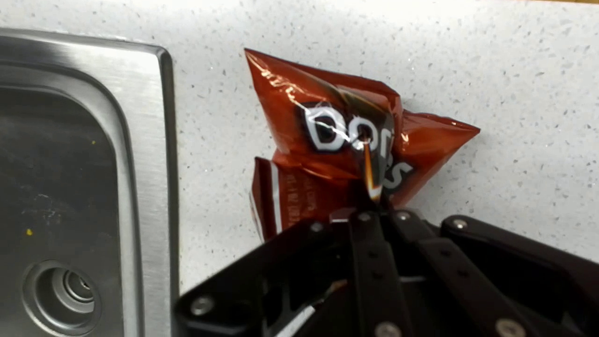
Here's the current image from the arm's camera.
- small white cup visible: no
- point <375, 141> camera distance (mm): 143
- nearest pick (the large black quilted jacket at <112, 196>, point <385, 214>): no large black quilted jacket visible
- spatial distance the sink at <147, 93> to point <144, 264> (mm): 126
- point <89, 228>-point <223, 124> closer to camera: point <223, 124>
